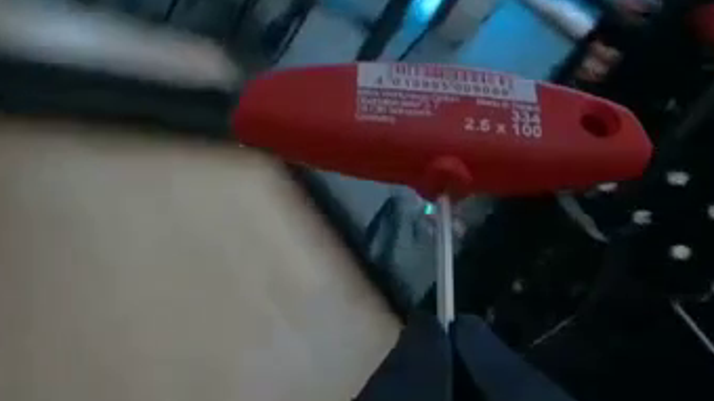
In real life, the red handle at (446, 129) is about 7.5 cm long.
